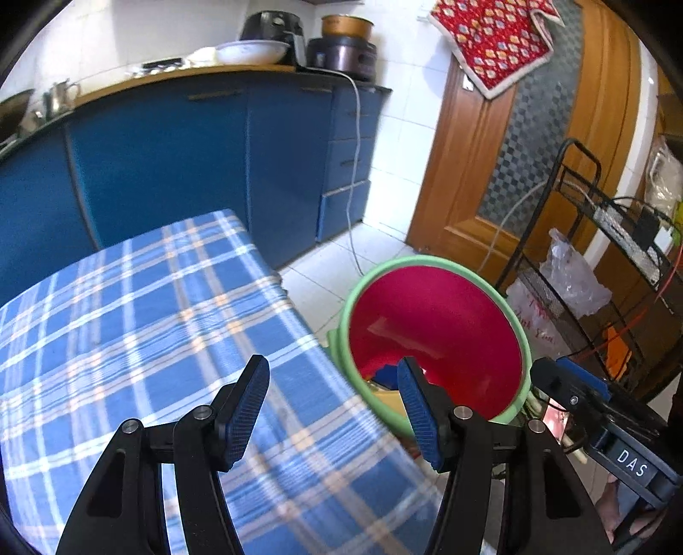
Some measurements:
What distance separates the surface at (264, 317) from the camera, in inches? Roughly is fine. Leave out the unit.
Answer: 9
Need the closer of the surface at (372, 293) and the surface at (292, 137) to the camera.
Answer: surface at (372, 293)
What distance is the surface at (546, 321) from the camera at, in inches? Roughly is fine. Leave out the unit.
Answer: 17
